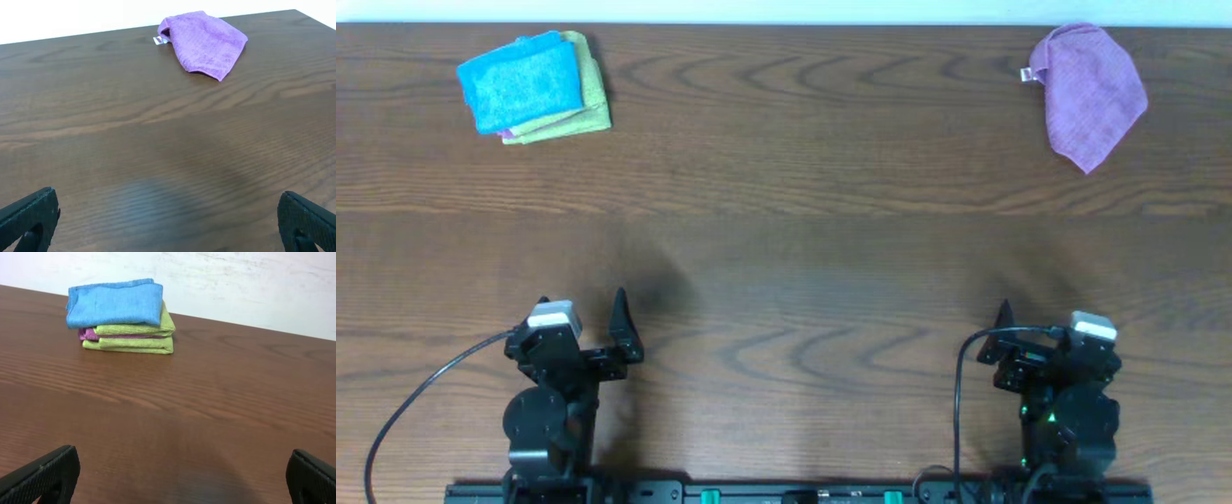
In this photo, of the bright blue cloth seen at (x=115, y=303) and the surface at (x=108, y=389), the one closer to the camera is the surface at (x=108, y=389).
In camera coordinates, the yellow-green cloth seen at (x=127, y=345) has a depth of 16.7 inches.
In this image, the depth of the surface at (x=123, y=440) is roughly 11.3 inches.
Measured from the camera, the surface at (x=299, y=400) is 14.7 inches away.
